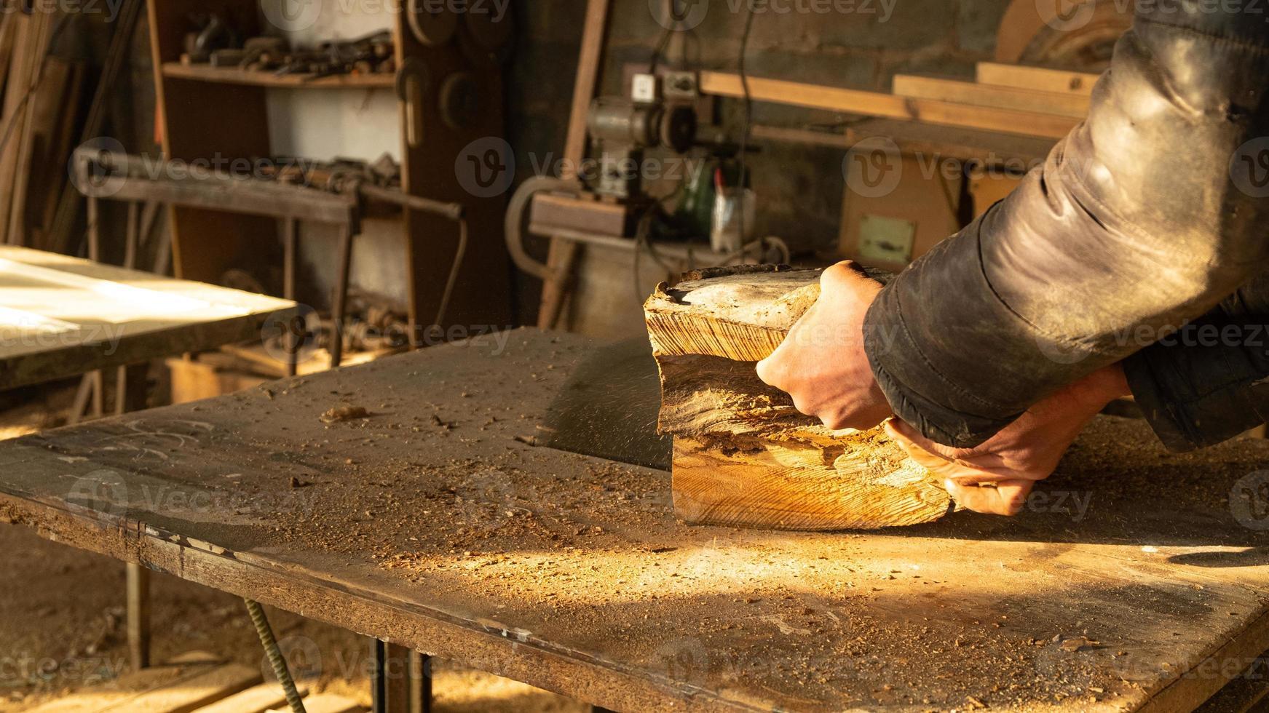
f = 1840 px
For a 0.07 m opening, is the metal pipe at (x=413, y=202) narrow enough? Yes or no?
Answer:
yes
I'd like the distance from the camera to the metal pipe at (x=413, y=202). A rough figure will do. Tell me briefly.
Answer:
It's 4.4 m away.
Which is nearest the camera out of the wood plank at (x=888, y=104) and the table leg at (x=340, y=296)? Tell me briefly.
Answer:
Pretty sure it's the wood plank.
